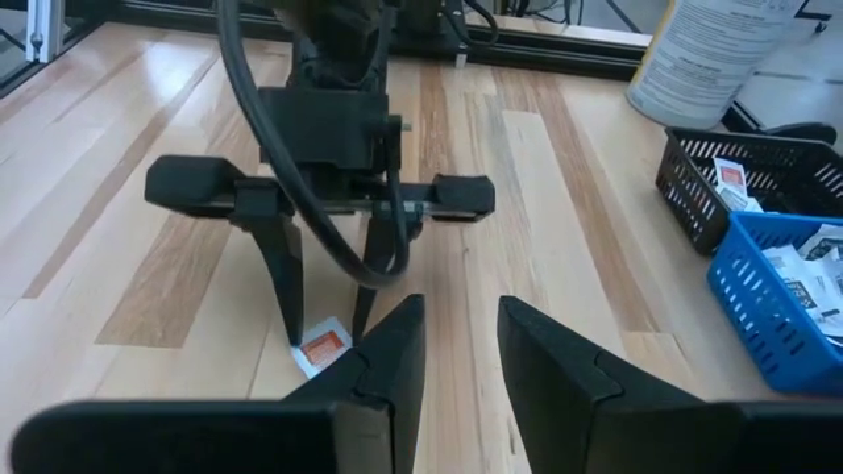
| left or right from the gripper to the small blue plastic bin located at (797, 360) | right |
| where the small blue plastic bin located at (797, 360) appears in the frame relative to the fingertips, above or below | below |
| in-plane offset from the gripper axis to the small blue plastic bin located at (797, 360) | right: 19.9 cm, down: 9.1 cm |
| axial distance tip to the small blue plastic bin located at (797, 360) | 10.2 cm |
